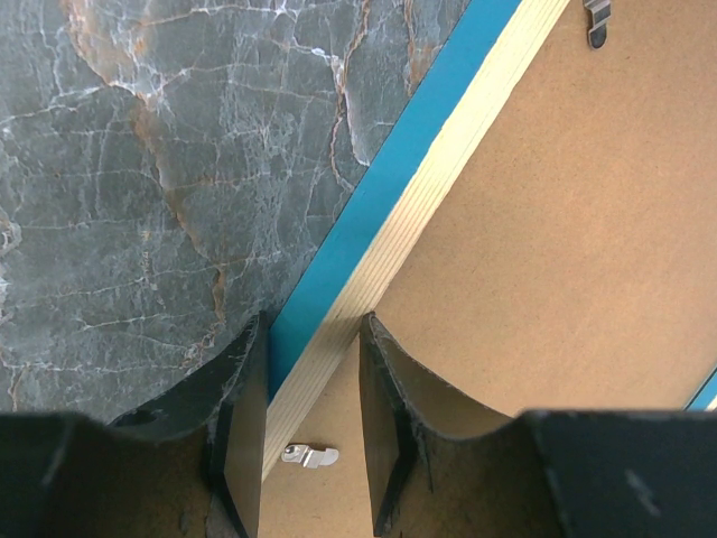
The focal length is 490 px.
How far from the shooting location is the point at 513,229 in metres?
0.180

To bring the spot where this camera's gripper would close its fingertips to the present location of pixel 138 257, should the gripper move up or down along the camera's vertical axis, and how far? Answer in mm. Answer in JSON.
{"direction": "up", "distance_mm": 20}

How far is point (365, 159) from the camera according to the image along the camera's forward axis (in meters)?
0.148

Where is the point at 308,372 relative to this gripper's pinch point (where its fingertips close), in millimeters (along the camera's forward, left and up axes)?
(4, 2, -16)

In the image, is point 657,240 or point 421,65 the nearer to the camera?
point 421,65

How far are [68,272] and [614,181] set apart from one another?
195 mm

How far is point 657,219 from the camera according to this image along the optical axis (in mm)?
227

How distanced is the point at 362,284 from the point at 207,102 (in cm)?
6.7

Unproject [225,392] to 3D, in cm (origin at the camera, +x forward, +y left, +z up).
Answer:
(8.5, 2.4, -2.2)

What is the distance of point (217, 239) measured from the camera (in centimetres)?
13.3

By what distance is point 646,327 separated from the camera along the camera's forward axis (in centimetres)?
26.7

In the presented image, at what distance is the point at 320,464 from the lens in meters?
0.182

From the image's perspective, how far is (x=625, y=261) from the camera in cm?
22.8

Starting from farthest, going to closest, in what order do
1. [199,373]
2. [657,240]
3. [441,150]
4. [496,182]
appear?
1. [657,240]
2. [496,182]
3. [441,150]
4. [199,373]

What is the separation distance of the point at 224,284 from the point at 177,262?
16 mm

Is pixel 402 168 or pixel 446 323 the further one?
pixel 446 323

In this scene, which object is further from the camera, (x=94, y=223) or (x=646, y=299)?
(x=646, y=299)

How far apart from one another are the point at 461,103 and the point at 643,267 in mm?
151

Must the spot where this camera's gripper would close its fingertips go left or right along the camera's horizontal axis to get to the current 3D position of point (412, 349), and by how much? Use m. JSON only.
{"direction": "right", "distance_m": 0.033}

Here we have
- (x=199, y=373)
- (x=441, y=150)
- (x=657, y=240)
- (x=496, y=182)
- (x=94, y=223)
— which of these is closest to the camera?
(x=199, y=373)

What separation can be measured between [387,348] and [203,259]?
5.8 centimetres

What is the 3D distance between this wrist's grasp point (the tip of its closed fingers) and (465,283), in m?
0.062

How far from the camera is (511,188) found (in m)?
0.171

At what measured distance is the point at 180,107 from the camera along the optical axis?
0.376 ft

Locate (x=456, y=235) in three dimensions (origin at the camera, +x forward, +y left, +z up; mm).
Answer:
(168, -33, 11)

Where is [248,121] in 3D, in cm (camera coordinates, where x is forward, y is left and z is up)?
(12.5, 2.9, 3.8)
